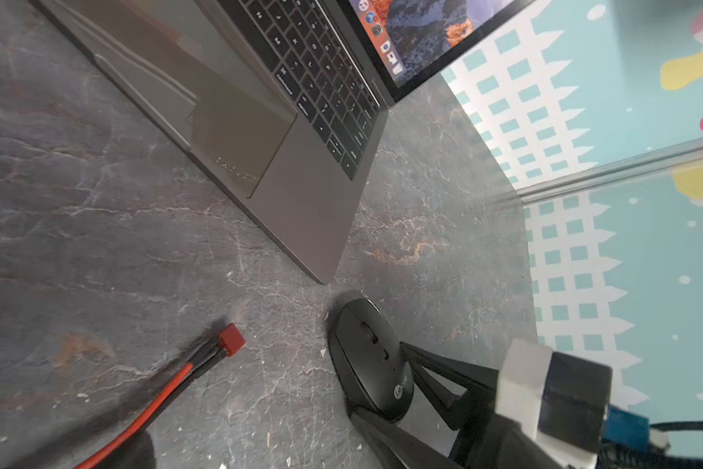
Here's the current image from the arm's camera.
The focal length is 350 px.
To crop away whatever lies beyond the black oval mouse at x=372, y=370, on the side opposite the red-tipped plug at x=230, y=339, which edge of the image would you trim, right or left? right
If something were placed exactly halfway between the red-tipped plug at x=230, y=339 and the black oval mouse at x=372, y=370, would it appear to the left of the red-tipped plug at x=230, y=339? no
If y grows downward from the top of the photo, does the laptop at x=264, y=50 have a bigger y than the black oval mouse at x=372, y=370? no
